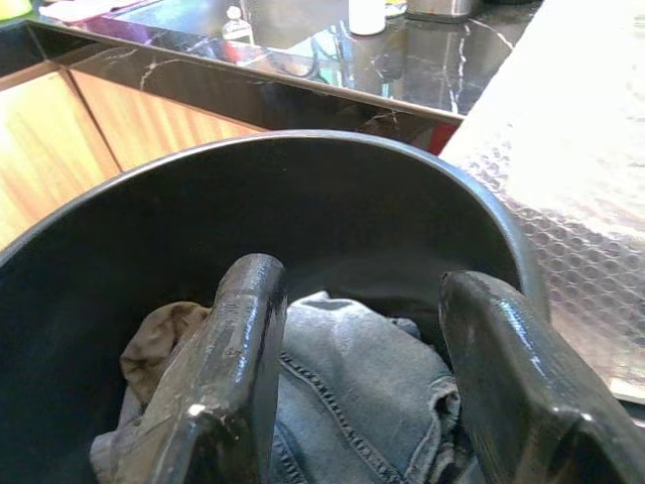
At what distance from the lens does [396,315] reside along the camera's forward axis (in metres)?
0.350

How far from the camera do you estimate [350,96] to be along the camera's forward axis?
19.45 inches

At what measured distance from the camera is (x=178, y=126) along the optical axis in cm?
87.8

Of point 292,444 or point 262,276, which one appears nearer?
point 262,276

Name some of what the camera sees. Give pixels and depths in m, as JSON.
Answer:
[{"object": "brownish cloth", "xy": [151, 338], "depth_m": 0.322}, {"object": "blue denim garment", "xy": [353, 393], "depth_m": 0.319}]

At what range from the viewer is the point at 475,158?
10.79 inches

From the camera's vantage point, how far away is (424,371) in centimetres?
29.3

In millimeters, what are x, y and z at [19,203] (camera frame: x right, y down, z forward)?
(-831, -102, 1061)

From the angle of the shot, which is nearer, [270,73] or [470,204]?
[470,204]

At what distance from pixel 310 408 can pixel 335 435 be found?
0.025 m

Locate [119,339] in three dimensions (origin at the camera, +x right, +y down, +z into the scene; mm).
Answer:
(-177, 80, 334)

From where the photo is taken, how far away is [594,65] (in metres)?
0.214

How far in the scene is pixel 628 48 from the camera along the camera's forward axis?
20.2 cm

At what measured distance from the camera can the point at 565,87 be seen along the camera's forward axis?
0.225 metres

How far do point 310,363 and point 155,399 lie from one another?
0.916 ft

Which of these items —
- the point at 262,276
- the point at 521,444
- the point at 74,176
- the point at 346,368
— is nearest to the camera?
the point at 521,444

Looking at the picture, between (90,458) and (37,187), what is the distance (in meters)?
1.045

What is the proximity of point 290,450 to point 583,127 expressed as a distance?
0.888 feet
